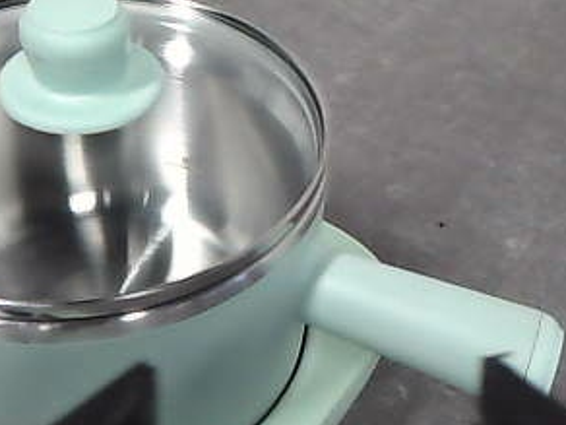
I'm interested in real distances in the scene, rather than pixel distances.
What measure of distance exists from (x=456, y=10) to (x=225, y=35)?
1.180 feet

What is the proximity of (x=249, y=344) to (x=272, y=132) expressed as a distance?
0.069 metres

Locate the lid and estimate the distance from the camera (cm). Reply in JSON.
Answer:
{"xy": [128, 183], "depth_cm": 26.2}

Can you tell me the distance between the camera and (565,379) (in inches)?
15.62

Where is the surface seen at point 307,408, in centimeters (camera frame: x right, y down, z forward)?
(0.9, 7.0, 31.4)

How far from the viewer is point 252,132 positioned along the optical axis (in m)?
0.286

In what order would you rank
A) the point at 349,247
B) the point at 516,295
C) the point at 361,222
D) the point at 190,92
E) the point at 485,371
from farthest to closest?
the point at 361,222
the point at 516,295
the point at 349,247
the point at 190,92
the point at 485,371

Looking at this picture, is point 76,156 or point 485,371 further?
point 76,156

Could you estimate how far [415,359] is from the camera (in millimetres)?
266

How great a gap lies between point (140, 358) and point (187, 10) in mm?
136

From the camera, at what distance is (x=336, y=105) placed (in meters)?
0.538

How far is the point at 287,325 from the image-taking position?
0.282 meters

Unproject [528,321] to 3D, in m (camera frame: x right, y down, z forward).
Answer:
(0.074, 0.033, 0.261)

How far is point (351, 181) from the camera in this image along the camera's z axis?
488 millimetres

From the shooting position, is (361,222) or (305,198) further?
(361,222)

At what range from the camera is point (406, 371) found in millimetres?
395

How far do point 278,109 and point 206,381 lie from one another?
9.3 centimetres

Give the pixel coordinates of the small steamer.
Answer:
(97,367)

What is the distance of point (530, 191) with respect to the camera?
48.8 centimetres
